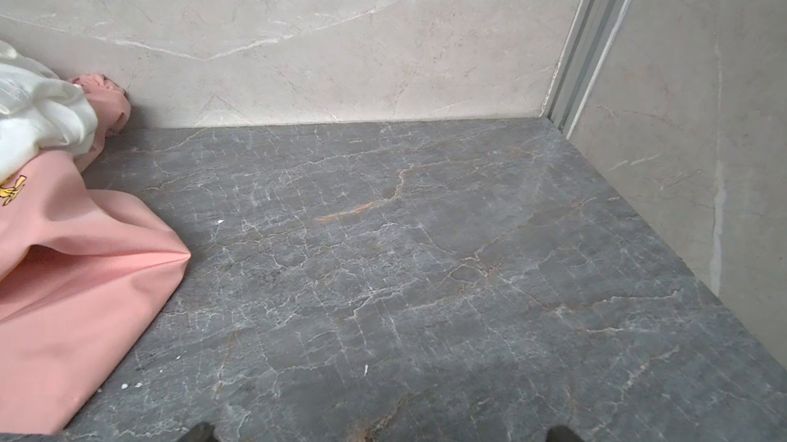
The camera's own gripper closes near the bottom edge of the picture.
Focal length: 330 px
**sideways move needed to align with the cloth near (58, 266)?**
7.9 in to the left

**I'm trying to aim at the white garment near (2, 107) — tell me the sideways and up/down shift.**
9.8 in to the left, 2.6 in up

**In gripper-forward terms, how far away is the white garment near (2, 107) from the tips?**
about 6.9 in

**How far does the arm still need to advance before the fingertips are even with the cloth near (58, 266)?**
about 4.7 in

